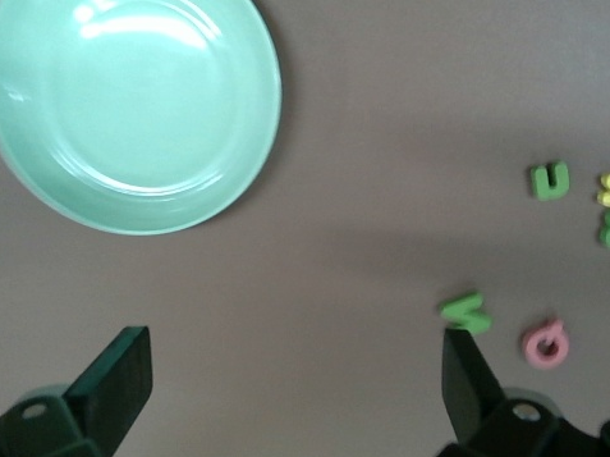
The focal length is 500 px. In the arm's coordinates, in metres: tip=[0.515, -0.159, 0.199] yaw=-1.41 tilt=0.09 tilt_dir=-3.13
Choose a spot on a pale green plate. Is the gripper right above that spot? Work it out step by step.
Pale green plate: pixel (128, 80)
Spot straight below the gripper: (317, 205)
Gap right in the picture ≈ -0.130 m
Gap up in the picture ≈ 0.094 m
Picture right, in the arm's axes = (cos(yaw), sin(yaw)) = (cos(-1.41), sin(-1.41)) = (0.160, -0.987)
Picture up, in the arm's axes = (-sin(yaw), cos(yaw)) = (0.987, 0.160)
Move = gap right · picture right + gap up · picture up = -0.130 · (0.160, -0.987) + 0.094 · (0.987, 0.160) = (0.072, 0.143) m
New position = tip + move = (0.515, -0.159) + (0.072, 0.143) = (0.587, -0.016) m
Length of the move = √(0.072² + 0.143²) = 0.160 m
Lined up (within 0.02 m)? 0.160 ≥ 0.02, so no
